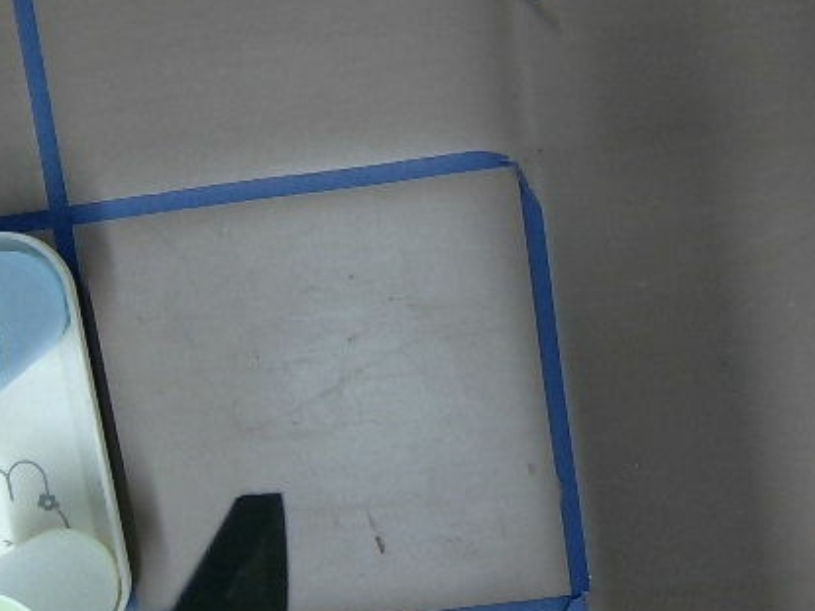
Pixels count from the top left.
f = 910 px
Along the approach direction, how far must the gripper still advance to reach the white cup at pixel x=28, y=602? Give it in centimeters.
~22.6 cm
Is it a move to the right to line the TCP up with the white cup at pixel x=28, y=602? (yes/no)
no
State the up/down offset of the white cup at pixel x=28, y=602 from the gripper's pointing line in the tool frame. Give it in centimeters.
15.5 cm down
